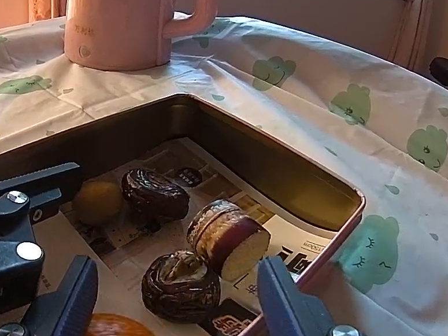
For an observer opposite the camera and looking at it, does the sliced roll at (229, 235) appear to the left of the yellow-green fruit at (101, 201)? yes
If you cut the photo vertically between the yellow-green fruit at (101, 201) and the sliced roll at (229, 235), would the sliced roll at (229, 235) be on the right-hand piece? yes
